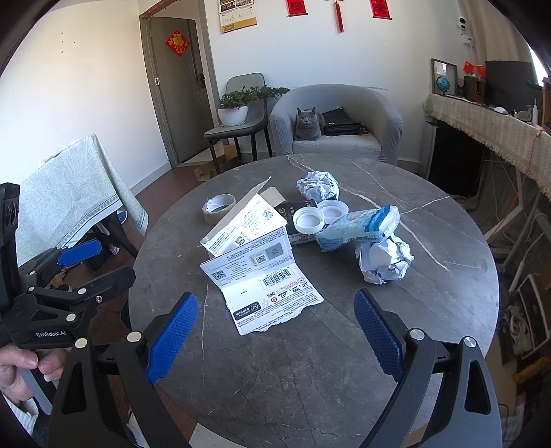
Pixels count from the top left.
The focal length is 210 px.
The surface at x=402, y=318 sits 0.14 m from the camera.
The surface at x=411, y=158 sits 1.39 m from the camera.
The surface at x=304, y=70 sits 1.24 m from the camera.
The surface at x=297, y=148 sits 1.05 m from the camera.
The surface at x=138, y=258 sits 0.24 m from the camera.
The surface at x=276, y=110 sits 0.99 m from the camera.
